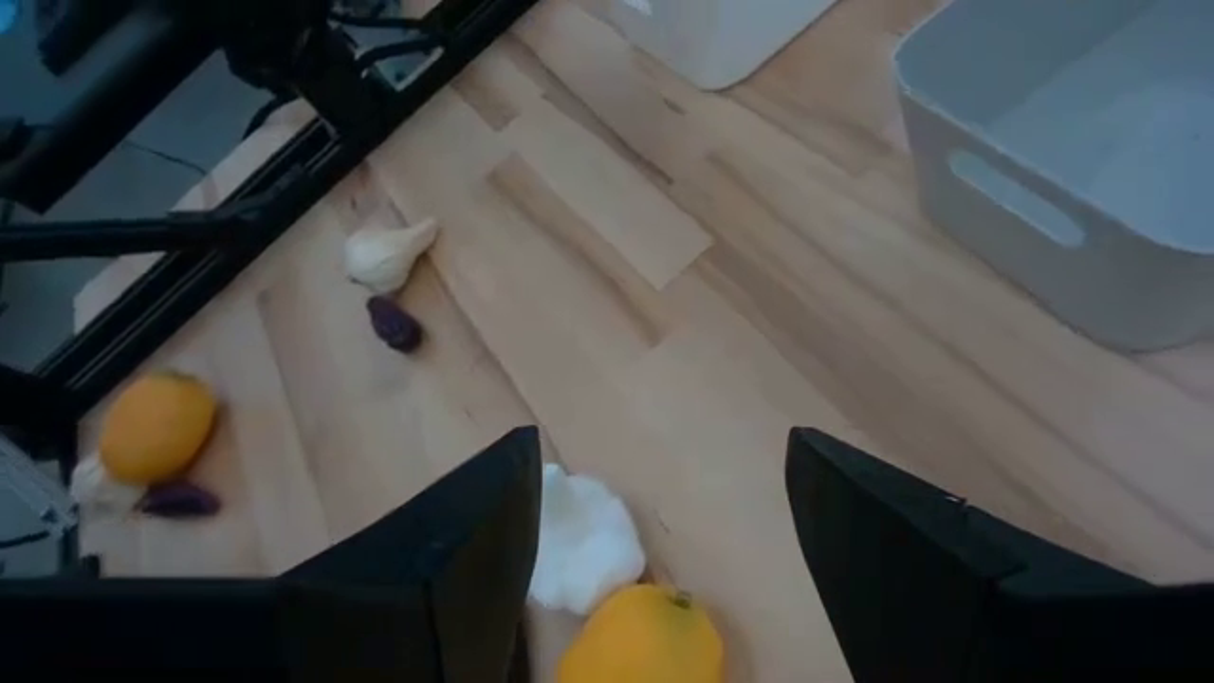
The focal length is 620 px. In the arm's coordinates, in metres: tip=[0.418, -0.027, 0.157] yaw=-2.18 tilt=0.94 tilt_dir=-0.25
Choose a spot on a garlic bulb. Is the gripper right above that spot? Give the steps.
Garlic bulb: pixel (585, 541)
Where the gripper would land: (826, 577)
Offset right in the image ≈ -0.085 m
Offset up in the image ≈ 0.014 m
Image right, in the arm's axes = (cos(yaw), sin(yaw)) = (cos(-2.18), sin(-2.18)) = (-0.572, -0.820)
Image up, in the arm's axes = (-sin(yaw), cos(yaw)) = (0.820, -0.572)
Move = offset right × image right + offset up × image up = -0.085 × (-0.572, -0.820) + 0.014 × (0.820, -0.572) = (0.060, 0.062) m
New position = tip + move = (0.418, -0.027) + (0.060, 0.062) = (0.478, 0.035) m
Distance to move = √(0.060² + 0.062²) = 0.086 m
Lined up (within 0.02 m)? 0.086 ≥ 0.02, so no
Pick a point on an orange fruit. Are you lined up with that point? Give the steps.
Orange fruit: pixel (643, 636)
Where the gripper would land: (826, 577)
Offset right in the image ≈ -0.058 m
Offset up in the image ≈ -0.022 m
Image right, in the arm's axes = (cos(yaw), sin(yaw)) = (cos(-2.18), sin(-2.18)) = (-0.572, -0.820)
Image up, in the arm's axes = (-sin(yaw), cos(yaw)) = (0.820, -0.572)
Move = offset right × image right + offset up × image up = -0.058 × (-0.572, -0.820) + (-0.022) × (0.820, -0.572) = (0.015, 0.060) m
New position = tip + move = (0.418, -0.027) + (0.015, 0.060) = (0.433, 0.033) m
Distance to move = √(0.015² + 0.060²) = 0.062 m
Lined up (within 0.02 m)? 0.062 ≥ 0.02, so no
